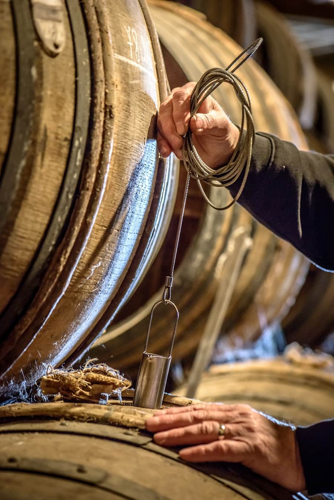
Seen from the camera, which is farther off, the spot at (16, 29) or the loop of metal bracket at (175, 325)?
Answer: The loop of metal bracket at (175, 325)
Estimate the distance between the camera and the jacket cuff at (256, 163). Roughly is fine.
Answer: 1084 millimeters
distance the jacket cuff at (256, 163) and the braided wire rope at (240, 148)
Roughly is fine.
Answer: 56 millimeters
